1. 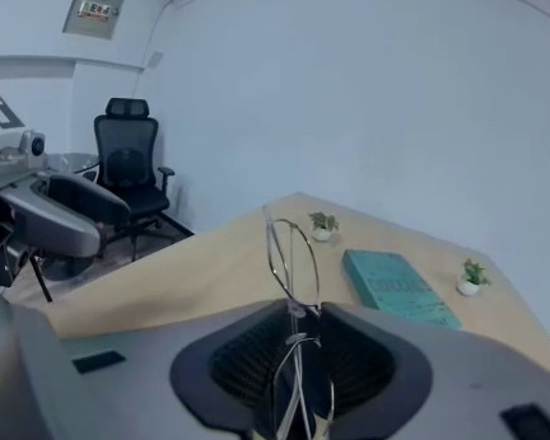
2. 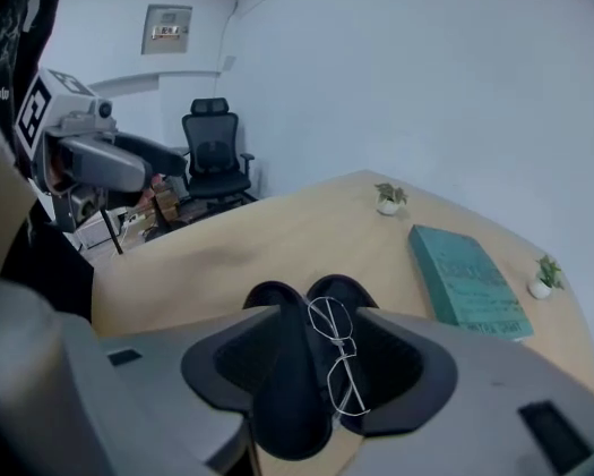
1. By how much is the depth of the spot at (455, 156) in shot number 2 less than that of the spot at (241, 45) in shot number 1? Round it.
47 cm
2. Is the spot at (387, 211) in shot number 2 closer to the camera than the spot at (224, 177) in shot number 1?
Yes
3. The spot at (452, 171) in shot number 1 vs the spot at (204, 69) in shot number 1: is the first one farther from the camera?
No
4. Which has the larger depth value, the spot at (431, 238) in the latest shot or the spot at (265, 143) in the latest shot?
The spot at (265, 143) in the latest shot
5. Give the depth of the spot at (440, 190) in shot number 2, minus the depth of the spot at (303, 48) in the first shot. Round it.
-19 cm
